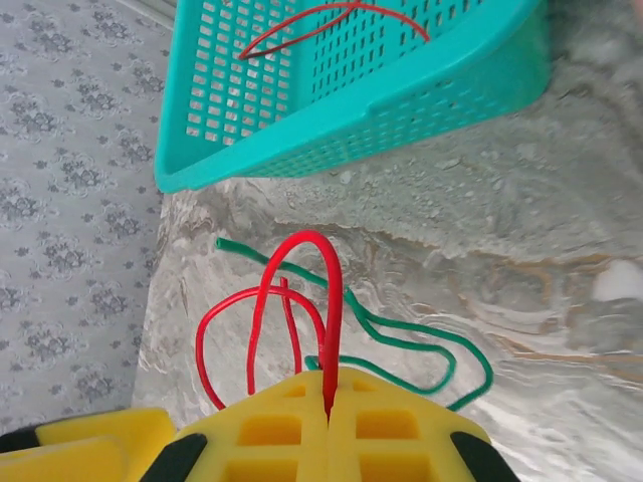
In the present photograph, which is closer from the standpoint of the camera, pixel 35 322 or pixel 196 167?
pixel 196 167

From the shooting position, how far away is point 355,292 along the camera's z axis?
0.263m

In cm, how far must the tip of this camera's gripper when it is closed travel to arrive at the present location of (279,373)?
22.5

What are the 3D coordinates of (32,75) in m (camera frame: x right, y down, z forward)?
(-0.381, -0.218, 0.510)

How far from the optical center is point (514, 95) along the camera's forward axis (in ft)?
0.586

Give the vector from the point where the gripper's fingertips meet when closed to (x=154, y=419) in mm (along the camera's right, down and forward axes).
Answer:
(-79, 47, 87)

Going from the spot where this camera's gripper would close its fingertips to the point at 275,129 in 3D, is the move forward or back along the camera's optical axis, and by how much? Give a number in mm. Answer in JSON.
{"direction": "forward", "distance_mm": 78}

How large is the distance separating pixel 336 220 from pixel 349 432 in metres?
0.228

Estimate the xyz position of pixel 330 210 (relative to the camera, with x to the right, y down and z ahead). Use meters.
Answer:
(0.005, -0.023, 0.293)

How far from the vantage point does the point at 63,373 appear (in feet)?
1.697

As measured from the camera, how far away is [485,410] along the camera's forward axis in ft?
0.617

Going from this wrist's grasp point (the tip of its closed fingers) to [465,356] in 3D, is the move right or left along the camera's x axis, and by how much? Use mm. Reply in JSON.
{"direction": "right", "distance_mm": 72}

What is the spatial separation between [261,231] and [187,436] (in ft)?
0.972

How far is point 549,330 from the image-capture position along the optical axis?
0.573ft

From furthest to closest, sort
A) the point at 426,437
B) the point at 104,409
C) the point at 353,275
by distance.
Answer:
the point at 104,409, the point at 353,275, the point at 426,437

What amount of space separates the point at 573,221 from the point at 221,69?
0.864 feet

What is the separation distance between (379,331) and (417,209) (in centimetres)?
7.9

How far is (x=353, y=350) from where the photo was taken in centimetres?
25.5

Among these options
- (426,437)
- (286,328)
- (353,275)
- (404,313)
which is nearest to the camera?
(426,437)

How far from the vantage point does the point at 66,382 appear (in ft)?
1.701

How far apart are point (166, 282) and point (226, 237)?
0.146m

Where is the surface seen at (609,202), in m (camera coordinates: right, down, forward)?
(0.122, -0.017, 0.166)

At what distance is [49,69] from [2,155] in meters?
0.133

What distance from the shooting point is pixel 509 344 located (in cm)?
18.6

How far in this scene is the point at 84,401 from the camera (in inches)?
20.96

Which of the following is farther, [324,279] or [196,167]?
[324,279]

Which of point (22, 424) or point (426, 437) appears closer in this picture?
point (426, 437)
